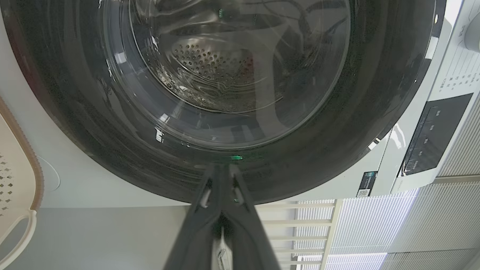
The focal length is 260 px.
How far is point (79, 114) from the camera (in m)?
0.38
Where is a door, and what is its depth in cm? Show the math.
Location: (65, 100)
Endpoints: (22, 71), (421, 71)
Size in pixels = 421 − 22 = 399 px
Physical size ≈ 51.9 cm
Depth = focal length × physical size ÷ size in pixels = 260 × 51.9 ÷ 399 = 33.8 cm
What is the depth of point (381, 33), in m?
0.31
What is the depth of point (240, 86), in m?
0.42
